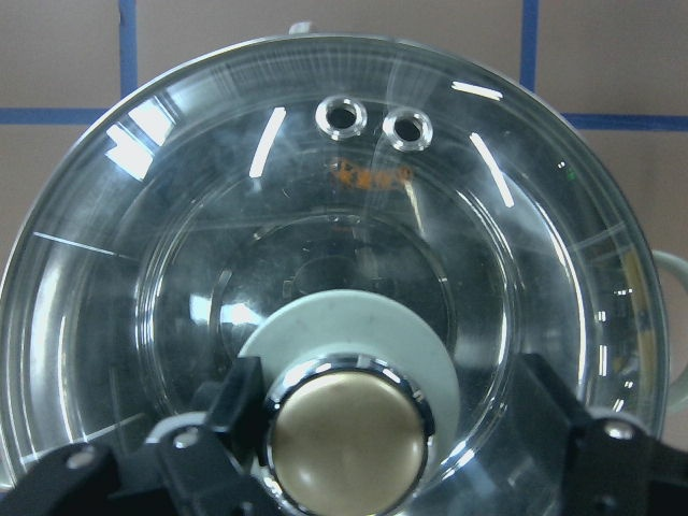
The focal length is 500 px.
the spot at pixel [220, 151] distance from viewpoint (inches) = 8.0
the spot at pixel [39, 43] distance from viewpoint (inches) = 11.6
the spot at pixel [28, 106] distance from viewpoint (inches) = 11.8
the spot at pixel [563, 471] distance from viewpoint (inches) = 3.3
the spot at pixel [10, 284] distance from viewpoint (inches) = 6.7
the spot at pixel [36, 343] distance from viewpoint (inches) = 7.0
